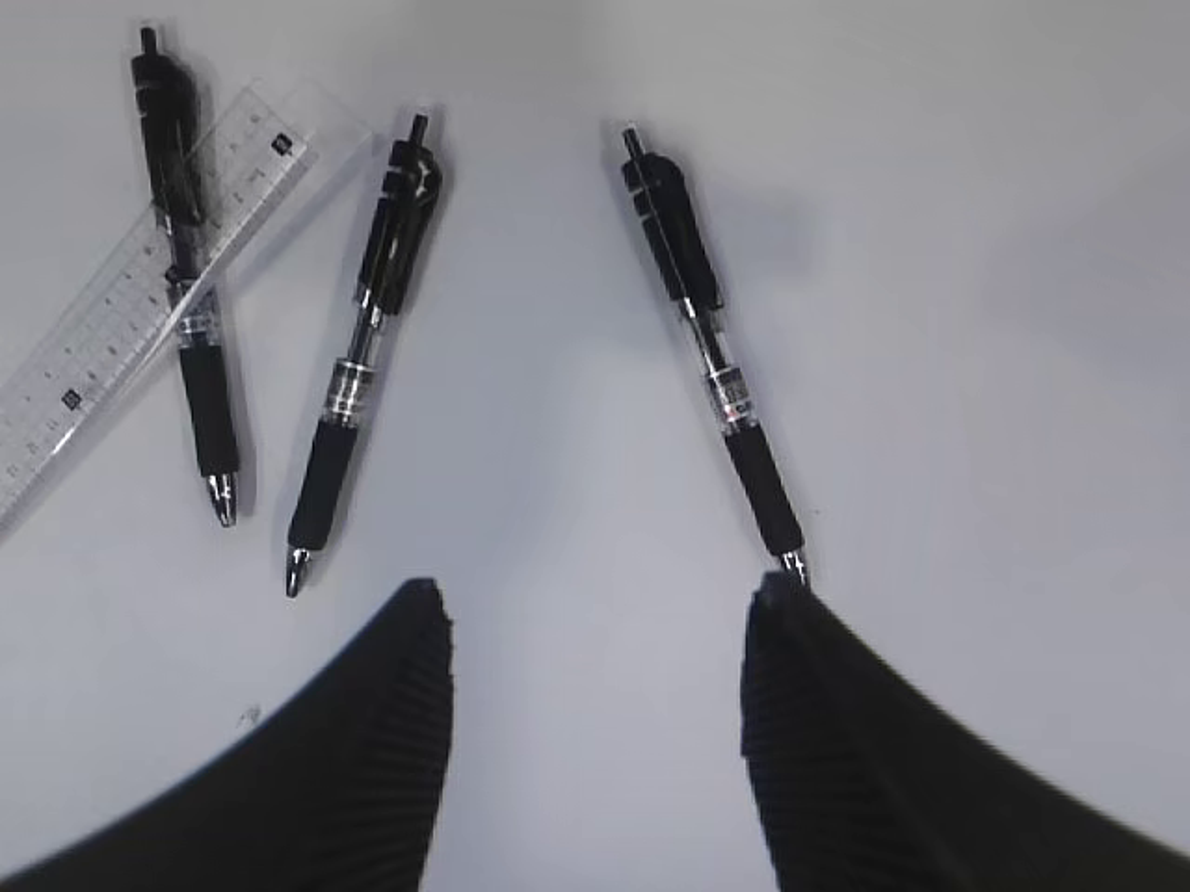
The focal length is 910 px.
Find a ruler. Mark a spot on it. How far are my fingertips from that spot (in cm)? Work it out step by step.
Where the fingertips would meet: pixel (589, 602), depth ≈ 12.1 cm
Ruler: pixel (253, 157), depth ≈ 26.3 cm
Ahead = object depth − fingertip depth = 26.3 − 12.1 = 14.2 cm
Right of the fingertips ≈ -9.7 cm
Down from the fingertips ≈ -9.8 cm
Straight-line distance = √(ahead² + right² + down²) = √(14.2² + (-9.7)² + (-9.8)²) = 19.8 cm
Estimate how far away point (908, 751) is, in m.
0.08
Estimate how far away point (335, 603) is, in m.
0.28
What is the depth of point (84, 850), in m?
0.06
